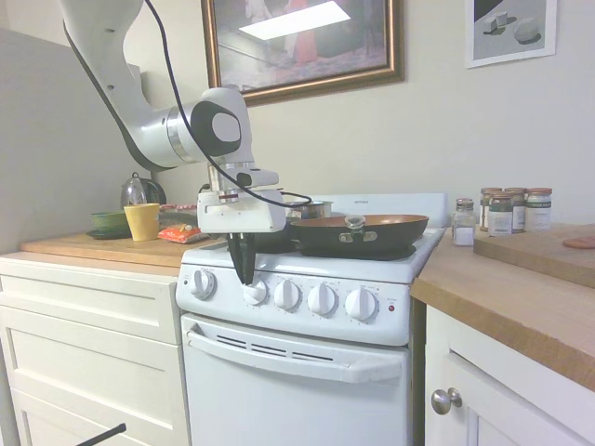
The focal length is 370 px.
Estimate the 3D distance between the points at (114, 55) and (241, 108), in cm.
20.4
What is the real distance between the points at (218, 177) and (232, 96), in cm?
14.0
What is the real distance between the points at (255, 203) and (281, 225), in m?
0.059
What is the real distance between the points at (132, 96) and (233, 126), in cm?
16.0
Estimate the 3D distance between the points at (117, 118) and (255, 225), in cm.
27.3
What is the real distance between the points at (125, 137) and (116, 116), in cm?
3.5
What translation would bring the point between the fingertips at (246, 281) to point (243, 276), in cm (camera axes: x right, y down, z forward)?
-0.5, -1.1, -1.2
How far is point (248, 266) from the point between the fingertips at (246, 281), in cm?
3.4
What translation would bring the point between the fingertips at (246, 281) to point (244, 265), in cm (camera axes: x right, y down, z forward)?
-0.1, -3.2, -1.9
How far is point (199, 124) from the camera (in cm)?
53.9
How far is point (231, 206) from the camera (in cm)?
67.1
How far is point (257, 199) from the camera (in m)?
0.628
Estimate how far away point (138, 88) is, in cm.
58.0
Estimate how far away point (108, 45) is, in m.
0.489
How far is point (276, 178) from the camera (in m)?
0.643
